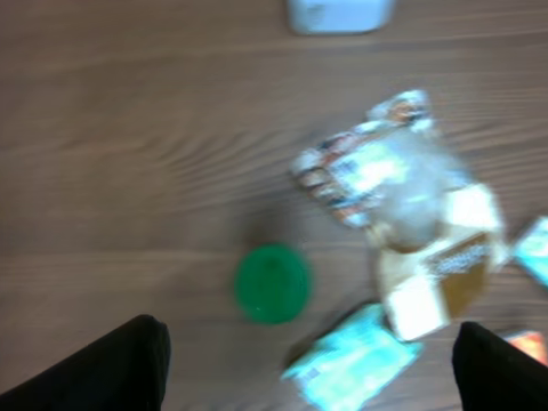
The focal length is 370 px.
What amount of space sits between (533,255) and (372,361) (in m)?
0.19

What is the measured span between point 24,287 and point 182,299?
0.555ft

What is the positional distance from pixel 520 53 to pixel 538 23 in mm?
39

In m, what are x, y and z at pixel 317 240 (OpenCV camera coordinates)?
(0.047, 0.036, 0.386)

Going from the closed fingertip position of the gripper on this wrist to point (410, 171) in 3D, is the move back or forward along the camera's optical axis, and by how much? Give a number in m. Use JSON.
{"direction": "forward", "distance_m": 0.234}

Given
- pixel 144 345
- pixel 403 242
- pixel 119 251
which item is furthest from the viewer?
pixel 119 251

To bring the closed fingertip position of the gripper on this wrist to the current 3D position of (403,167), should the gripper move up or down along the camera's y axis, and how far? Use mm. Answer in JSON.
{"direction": "up", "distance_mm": 69}

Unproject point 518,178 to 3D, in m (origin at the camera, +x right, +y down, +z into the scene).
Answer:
(0.258, -0.028, 0.367)

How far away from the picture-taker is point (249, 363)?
38.8 cm

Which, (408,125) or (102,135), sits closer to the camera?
(408,125)

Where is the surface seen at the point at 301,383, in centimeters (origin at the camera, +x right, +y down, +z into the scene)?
(2.8, 17.5, 36.3)

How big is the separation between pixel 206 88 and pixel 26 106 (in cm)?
19.6

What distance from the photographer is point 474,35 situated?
378mm

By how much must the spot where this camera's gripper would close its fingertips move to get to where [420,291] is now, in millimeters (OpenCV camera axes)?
(124, 43, 227)

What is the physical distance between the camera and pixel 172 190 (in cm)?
40.4

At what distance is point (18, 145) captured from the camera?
424 millimetres

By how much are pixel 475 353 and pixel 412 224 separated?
27.4 centimetres

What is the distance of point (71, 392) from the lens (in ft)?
0.21

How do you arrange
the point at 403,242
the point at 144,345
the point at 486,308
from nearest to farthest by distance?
the point at 144,345, the point at 403,242, the point at 486,308

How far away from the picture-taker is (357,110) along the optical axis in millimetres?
388

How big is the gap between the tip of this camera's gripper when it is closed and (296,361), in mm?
306

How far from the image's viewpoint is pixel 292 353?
384 millimetres

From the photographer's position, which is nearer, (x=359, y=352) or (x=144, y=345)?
(x=144, y=345)

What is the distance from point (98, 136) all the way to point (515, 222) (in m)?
0.45

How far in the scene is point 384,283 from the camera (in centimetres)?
33.9

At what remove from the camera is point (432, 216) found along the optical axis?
1.098 ft
